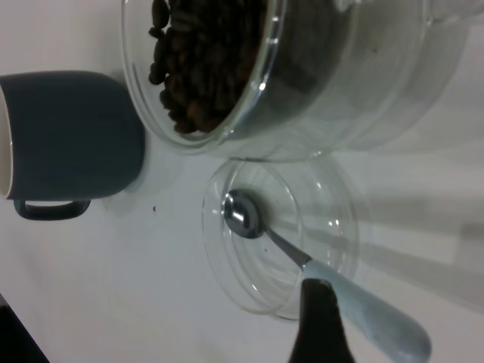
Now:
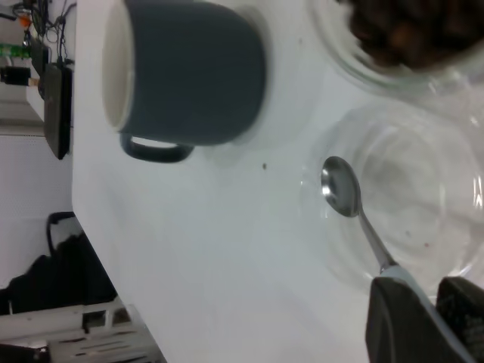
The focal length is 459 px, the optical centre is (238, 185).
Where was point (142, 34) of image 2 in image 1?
[16, 109]
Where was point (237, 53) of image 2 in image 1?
[111, 113]
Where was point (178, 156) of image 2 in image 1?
[76, 211]
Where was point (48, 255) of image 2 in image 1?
out of view
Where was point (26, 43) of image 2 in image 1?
out of view
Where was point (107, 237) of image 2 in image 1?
[25, 299]
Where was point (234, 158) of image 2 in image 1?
[129, 205]
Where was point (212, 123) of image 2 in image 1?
[98, 178]
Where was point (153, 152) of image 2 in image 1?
[49, 211]
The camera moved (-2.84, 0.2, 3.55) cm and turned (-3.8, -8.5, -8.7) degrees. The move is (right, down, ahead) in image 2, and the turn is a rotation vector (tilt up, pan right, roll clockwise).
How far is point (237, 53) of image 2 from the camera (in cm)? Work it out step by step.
Match in image 1: (111, 113)
Lens distortion: small
With the camera's turn undone = (111, 113) rotated by (3.8, 8.5, 8.7) degrees = (195, 71)
Parallax in x = 195 - 237 = -42 px
Pixels from centre = 195 - 238 = -43 px
Depth = (focal length * move right - pixels from centre * move ahead) / parallax = (459 * (-2.84) - (-43) * 3.55) / (-42) = (-1303.56 - (-152.65)) / (-42) = -1150.91 / (-42) = 27.4 cm
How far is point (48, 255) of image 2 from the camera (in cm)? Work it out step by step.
Match in image 1: out of view, so can't triangulate
Depth ~ 304.7 cm
